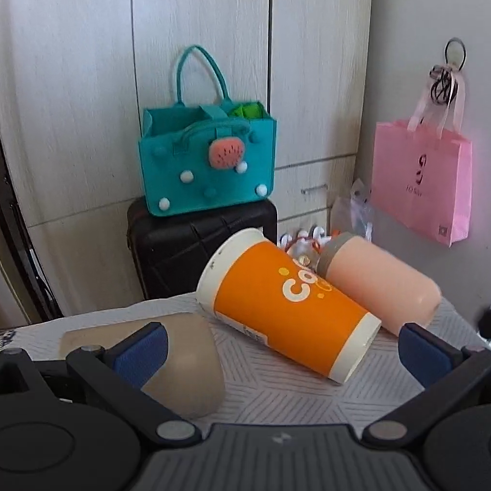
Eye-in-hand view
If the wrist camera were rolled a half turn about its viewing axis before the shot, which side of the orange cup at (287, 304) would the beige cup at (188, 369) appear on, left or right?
Right.
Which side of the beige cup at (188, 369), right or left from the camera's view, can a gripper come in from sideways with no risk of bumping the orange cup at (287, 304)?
Left.
